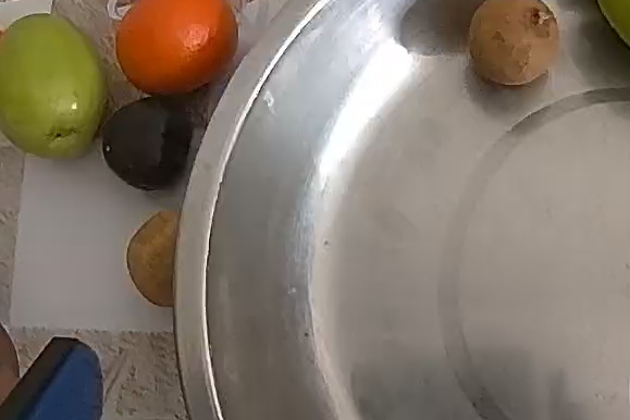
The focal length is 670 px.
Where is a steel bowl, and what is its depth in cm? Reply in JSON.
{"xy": [429, 272], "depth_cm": 17.5}
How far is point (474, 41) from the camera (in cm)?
18.0
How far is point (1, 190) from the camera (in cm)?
20.0
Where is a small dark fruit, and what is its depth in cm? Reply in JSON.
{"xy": [145, 139], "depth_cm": 17.9}
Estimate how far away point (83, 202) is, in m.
0.195
